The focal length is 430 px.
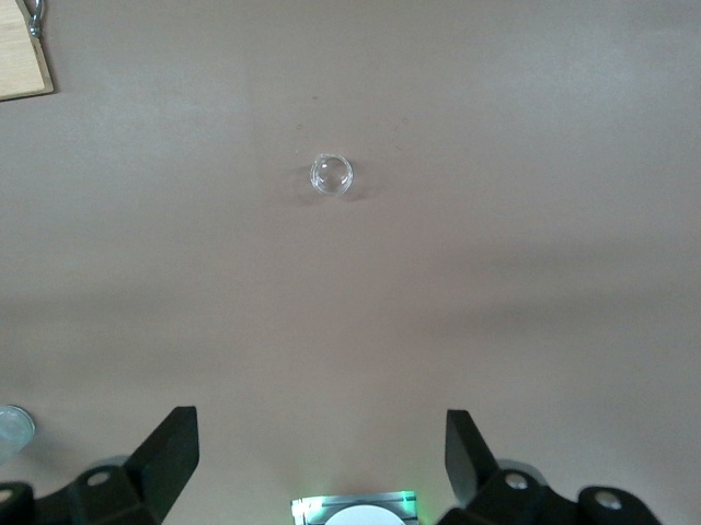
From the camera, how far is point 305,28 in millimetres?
503

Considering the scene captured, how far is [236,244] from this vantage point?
566 millimetres

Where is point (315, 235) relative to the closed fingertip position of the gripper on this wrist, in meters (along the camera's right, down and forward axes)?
(-0.039, -0.098, 0.400)

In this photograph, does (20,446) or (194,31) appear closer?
(194,31)

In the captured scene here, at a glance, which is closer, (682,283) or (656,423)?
(682,283)

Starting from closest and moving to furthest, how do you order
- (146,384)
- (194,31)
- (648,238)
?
(194,31), (648,238), (146,384)

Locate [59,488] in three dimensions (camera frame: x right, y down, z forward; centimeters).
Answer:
(-46.0, 35.2, 65.9)

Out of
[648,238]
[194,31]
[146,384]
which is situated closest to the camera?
[194,31]

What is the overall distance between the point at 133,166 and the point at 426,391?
0.51 metres

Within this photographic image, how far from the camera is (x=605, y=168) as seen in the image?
1.777ft

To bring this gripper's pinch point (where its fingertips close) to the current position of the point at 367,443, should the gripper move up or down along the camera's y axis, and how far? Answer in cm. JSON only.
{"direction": "down", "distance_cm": 21.2}

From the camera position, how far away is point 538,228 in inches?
22.07

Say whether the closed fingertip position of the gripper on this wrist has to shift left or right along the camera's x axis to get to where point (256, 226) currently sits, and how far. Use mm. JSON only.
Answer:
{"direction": "left", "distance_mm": 117}

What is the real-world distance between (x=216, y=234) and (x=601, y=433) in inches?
25.05

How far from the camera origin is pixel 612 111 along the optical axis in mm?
525

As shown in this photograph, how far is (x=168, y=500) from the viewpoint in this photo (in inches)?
4.95

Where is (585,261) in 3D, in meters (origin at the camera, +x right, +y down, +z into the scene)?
(0.315, -0.003, 0.571)

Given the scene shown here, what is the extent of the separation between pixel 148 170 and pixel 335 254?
265 mm

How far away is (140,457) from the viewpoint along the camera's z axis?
11.6cm

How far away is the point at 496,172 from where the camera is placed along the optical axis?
1.782 ft

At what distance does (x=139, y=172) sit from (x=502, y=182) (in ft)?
1.54

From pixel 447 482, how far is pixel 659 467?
0.33m

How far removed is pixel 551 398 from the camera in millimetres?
621

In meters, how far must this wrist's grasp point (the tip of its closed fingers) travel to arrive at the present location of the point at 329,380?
0.46

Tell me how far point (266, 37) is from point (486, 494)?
538mm

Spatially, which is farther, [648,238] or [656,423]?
[656,423]

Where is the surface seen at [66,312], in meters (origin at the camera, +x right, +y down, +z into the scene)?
(-0.404, 0.067, 0.590)
